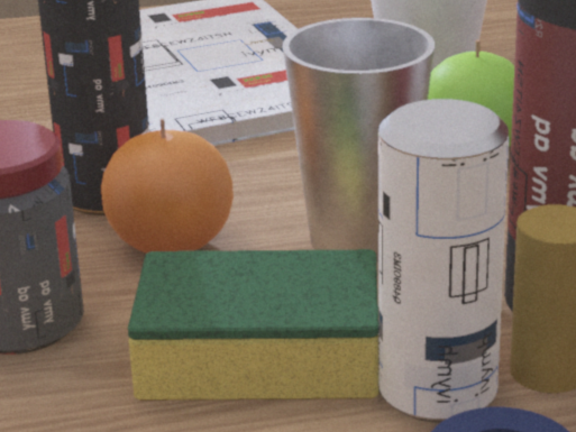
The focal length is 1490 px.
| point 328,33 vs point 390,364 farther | point 328,33 |
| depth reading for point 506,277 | 73.3cm |
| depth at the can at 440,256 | 60.7cm |
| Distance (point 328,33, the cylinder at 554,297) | 21.1cm |
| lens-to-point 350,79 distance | 71.8cm |
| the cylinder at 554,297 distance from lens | 64.4cm |
